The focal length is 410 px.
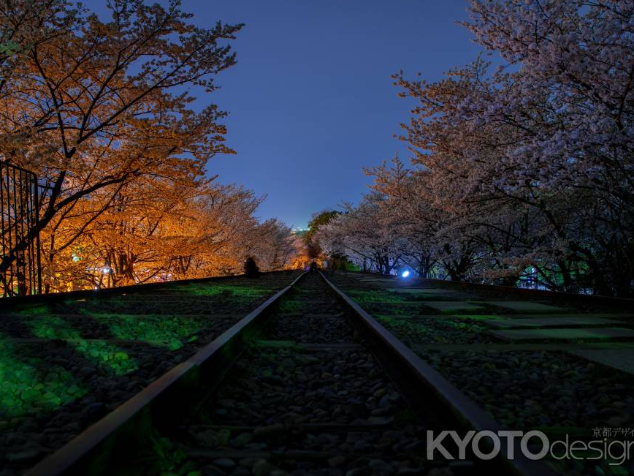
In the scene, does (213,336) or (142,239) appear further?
(142,239)

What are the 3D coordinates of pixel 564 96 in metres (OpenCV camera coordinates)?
(4.62, -2.64, 7.85)

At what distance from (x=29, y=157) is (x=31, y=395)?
20.4 feet

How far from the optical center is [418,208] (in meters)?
14.8

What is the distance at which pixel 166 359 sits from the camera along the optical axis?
2.84 meters

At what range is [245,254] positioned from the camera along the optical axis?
90.4ft

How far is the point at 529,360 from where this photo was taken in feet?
9.79

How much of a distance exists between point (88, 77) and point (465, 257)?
45.6 ft

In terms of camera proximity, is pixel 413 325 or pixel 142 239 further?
pixel 142 239

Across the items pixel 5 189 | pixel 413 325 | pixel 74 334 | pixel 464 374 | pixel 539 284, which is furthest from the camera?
pixel 539 284

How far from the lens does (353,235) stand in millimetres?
32287

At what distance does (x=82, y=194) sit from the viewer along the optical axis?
27.4ft

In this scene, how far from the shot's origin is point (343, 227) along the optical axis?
34291 mm

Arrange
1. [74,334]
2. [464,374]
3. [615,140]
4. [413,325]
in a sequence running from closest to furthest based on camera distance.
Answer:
[464,374] < [74,334] < [413,325] < [615,140]

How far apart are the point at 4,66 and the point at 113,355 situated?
18.7 ft

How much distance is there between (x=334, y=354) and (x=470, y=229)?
10.4 meters

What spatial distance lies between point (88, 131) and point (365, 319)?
739 centimetres

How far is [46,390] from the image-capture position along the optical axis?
84.6 inches

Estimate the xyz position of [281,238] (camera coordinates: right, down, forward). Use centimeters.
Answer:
(-413, 8, 4699)

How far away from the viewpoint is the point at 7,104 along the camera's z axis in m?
8.44

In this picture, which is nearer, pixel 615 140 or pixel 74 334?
pixel 74 334

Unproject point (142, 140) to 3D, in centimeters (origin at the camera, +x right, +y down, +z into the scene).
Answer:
(-362, -201, 828)

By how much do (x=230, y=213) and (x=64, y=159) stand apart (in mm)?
16276
